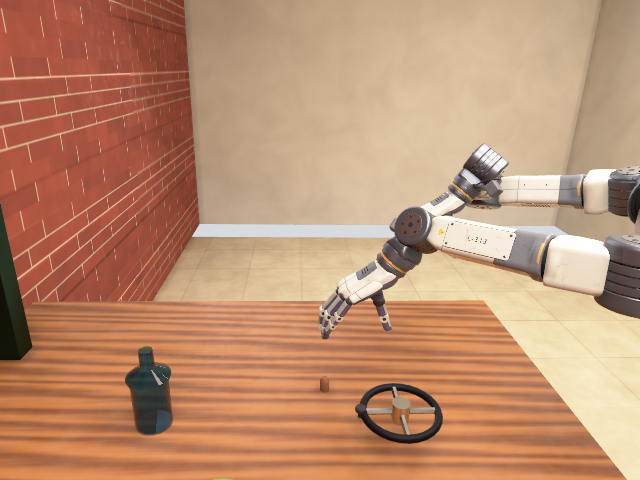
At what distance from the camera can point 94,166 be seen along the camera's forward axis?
2153mm

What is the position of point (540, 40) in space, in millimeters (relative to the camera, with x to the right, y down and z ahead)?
(1942, -1757, 4096)

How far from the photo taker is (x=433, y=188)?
452.1 cm

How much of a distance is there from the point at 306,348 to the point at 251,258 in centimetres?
254.3

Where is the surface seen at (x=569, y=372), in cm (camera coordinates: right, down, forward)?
(129.8, 68.9, 242.1)

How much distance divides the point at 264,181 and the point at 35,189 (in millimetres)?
2819

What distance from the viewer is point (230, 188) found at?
442.3 centimetres

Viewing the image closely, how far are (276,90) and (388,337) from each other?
10.778ft

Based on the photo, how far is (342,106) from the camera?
13.812 feet

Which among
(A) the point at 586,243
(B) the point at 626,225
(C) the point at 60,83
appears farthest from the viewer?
(B) the point at 626,225

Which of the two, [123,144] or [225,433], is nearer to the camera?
[225,433]

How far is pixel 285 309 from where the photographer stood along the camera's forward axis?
1468 millimetres

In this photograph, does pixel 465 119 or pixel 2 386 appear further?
pixel 465 119

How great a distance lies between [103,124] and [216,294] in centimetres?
133.8

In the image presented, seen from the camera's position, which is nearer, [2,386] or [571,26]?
[2,386]

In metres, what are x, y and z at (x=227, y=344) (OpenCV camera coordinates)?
(-0.254, 0.287, 1.277)

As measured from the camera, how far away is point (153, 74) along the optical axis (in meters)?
3.040

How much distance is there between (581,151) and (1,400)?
465.2cm

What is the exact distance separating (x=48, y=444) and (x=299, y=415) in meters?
0.507

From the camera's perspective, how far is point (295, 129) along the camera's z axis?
4.261 meters

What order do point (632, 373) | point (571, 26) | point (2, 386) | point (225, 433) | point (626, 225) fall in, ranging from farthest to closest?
point (571, 26)
point (626, 225)
point (632, 373)
point (2, 386)
point (225, 433)

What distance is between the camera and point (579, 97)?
4.285 meters

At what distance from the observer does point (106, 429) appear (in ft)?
3.187
